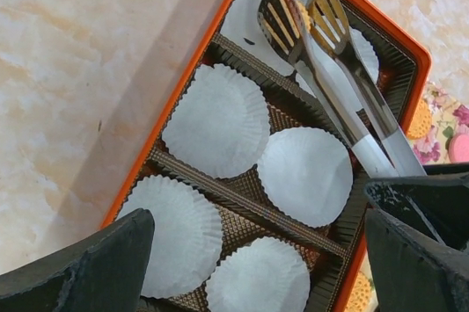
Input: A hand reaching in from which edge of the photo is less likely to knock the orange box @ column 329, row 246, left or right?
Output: left
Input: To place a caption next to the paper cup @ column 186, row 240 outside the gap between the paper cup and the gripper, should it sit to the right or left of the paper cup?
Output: left
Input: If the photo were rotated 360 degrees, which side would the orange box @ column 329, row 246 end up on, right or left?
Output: right
